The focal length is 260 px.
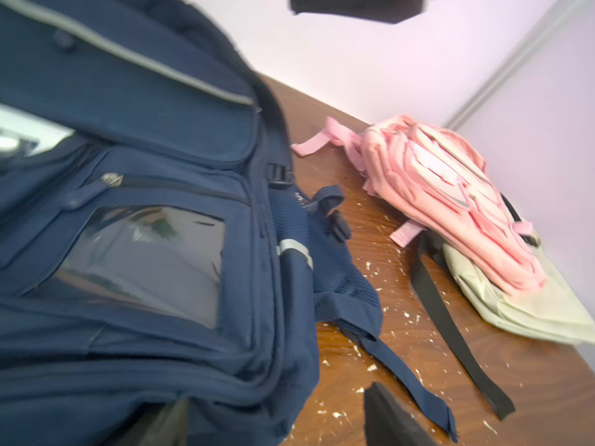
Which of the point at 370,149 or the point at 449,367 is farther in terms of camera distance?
the point at 370,149

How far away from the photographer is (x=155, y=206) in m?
0.164

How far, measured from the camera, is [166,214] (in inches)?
6.51

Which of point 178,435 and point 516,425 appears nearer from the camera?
point 178,435

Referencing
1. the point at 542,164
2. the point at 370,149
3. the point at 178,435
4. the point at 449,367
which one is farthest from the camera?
the point at 542,164

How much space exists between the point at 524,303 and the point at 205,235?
479mm

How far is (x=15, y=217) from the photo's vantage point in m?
0.114

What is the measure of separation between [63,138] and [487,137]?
0.890 metres

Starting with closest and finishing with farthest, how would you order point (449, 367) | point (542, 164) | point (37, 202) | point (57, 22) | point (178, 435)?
1. point (178, 435)
2. point (37, 202)
3. point (57, 22)
4. point (449, 367)
5. point (542, 164)

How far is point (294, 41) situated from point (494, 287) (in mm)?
538

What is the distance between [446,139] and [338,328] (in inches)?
16.52

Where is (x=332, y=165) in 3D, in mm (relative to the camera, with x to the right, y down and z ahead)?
(55, -88, 430)

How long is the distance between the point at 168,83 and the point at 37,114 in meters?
0.097

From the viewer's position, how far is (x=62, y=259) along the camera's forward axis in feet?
0.376

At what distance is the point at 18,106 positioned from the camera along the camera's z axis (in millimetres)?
143

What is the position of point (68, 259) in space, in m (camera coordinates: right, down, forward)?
(-0.114, 0.017, 0.117)

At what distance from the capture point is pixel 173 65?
8.40 inches

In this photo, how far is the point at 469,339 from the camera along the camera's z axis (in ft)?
1.165

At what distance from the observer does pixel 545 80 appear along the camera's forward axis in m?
0.663

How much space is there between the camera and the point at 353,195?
0.409 m

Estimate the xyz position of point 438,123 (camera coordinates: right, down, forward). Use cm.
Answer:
(41.4, -27.9, 81.5)

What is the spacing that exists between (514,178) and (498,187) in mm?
34
